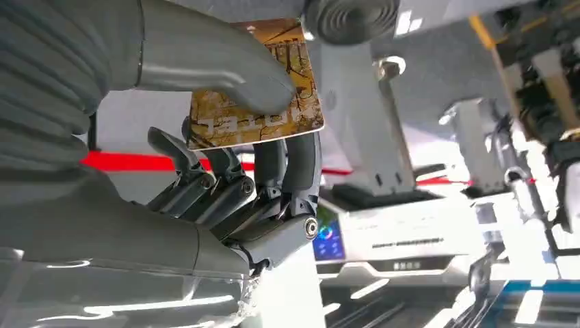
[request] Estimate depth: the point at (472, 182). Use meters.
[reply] roughly 2.991 m
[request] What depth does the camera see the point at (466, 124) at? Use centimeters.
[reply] roughly 308.8 cm
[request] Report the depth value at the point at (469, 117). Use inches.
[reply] roughly 121.8 in
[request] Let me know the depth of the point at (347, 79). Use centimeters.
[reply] roughly 128.3 cm
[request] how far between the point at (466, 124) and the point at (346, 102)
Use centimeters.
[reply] roughly 245.5 cm
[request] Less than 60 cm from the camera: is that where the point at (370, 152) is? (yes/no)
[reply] no
